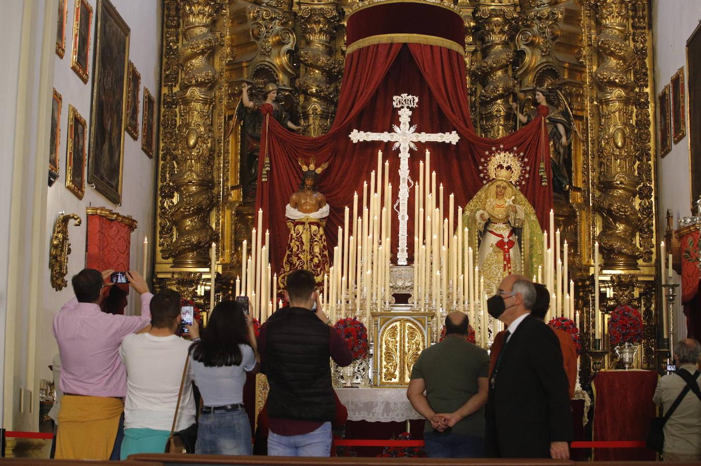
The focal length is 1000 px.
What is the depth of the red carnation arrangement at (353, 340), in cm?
821.9
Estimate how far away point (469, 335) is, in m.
8.672
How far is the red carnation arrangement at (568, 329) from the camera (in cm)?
865.6
